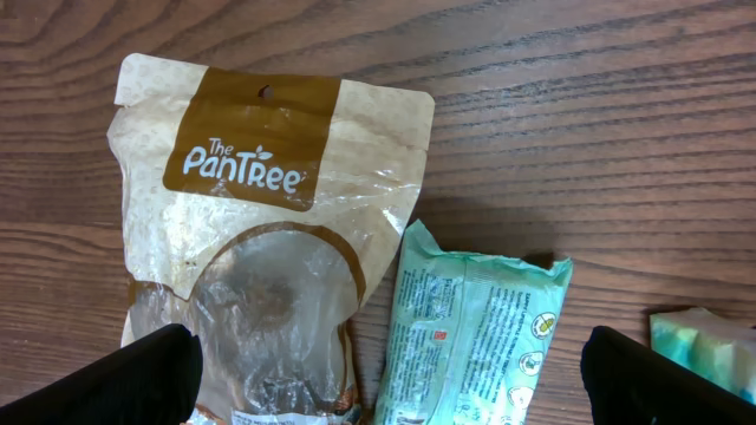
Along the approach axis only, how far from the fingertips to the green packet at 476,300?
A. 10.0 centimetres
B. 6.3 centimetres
B
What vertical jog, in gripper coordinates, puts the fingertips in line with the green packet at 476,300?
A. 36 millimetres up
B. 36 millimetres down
B
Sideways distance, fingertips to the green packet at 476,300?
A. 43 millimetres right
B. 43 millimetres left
A
